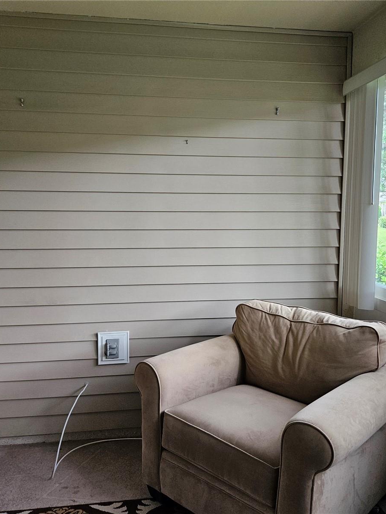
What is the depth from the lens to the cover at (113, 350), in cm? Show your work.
Edges: (112, 331), (112, 364)
Physical size across the view ~ 19.8 cm
Size in the image = 364 - 331 = 33 px
Focal length ~ 460 px
Distance = focal length * physical size / size in the image = 460 * 19.8 / 33 = 276.0 cm
